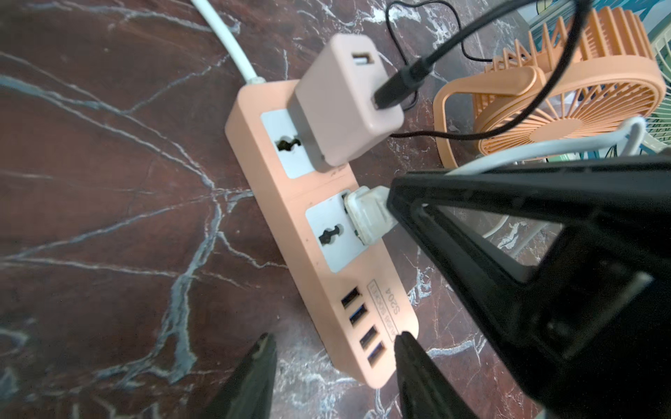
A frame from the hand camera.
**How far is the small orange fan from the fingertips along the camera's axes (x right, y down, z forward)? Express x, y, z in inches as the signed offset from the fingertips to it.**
8.2, -5.3, 3.2

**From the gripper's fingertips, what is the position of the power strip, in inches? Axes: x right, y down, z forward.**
0.2, -0.7, 1.1

